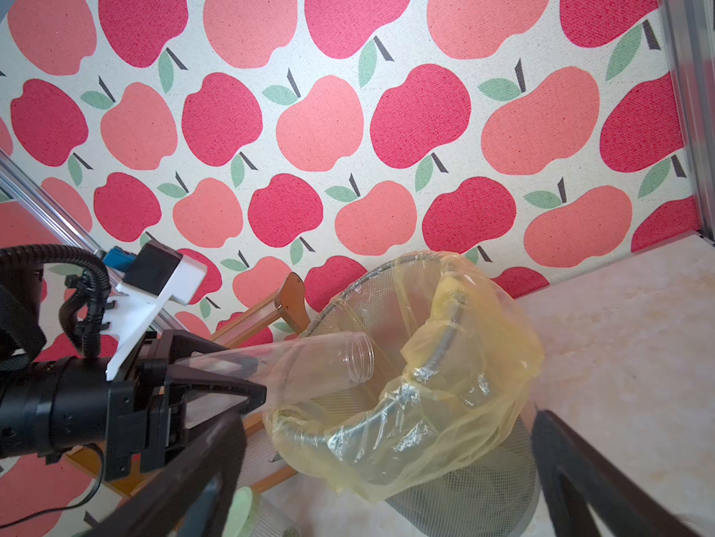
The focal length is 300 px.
- Point (34, 202) to point (461, 22), how far? I need it in m.
- around 1.013 m
- From the camera's viewpoint, is point (461, 22) closer in than point (34, 202)?
- yes
- Depth-wise, which is further back, point (665, 419) or point (375, 114)?
- point (375, 114)
- Find the distance between point (560, 439) and the camera. I need it in m.
- around 0.082 m
- At what distance from the camera does point (515, 44) appear? I need it in m.
- around 0.447 m
